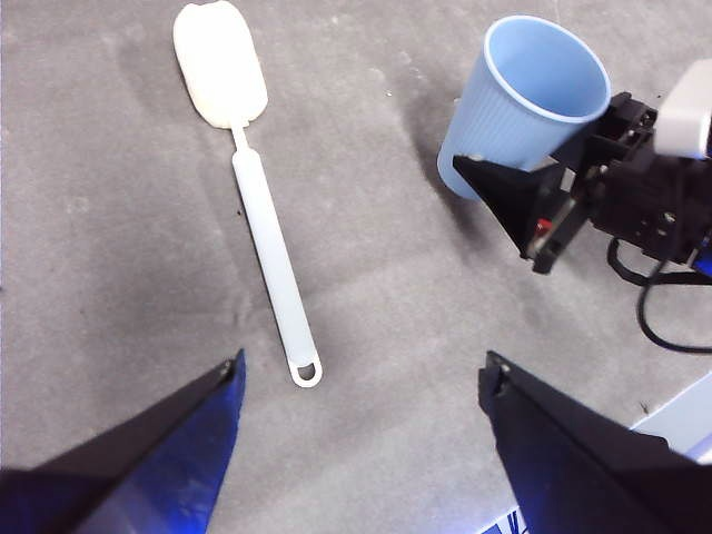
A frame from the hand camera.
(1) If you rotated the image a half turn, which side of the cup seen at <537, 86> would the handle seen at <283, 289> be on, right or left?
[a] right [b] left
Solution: a
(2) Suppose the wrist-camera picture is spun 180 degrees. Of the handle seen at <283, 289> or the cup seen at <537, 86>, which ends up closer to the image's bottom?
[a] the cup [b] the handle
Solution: a
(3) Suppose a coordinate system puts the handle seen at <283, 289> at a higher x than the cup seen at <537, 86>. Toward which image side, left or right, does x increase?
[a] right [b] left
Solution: b
